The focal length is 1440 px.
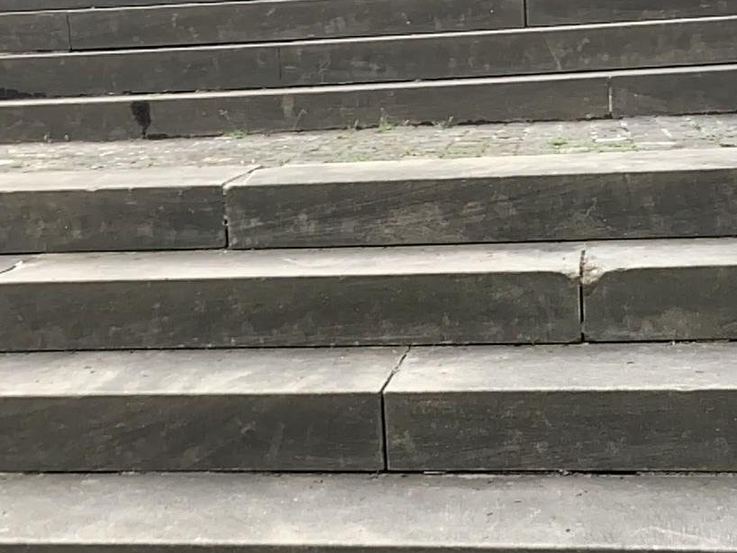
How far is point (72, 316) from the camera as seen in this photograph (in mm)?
2971

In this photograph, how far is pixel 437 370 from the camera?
8.66 feet

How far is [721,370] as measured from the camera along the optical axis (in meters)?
2.53

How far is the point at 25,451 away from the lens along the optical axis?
2.53m

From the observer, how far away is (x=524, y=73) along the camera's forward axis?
4.47 meters

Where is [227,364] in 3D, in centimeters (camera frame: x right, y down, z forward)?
(-27, 17, 274)

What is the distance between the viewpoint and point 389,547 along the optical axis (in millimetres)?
2115

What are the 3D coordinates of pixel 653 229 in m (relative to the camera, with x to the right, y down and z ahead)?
(0.57, -0.09, 2.87)

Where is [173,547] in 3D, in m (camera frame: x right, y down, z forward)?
(-0.29, 0.41, 2.18)

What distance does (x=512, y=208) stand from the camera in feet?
9.92

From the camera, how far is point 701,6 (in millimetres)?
4716

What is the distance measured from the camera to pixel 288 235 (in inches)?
123
